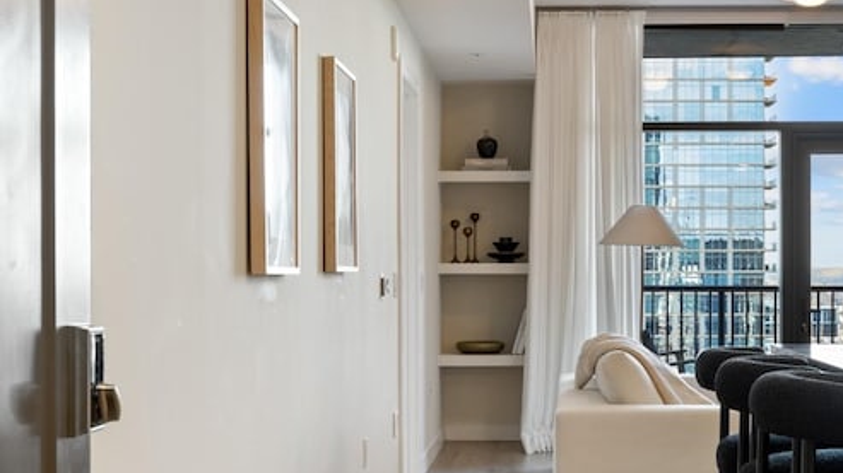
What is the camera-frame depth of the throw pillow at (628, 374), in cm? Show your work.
Edge pixels: (593, 385), (654, 385)
True size across the view ≈ 26.7 cm
Apparent size = 654 - 593 = 61 px
Focal length ≈ 1340 px
Distance = focal length * true size / apparent size = 1340 * 26.7 / 61 = 586.5 cm
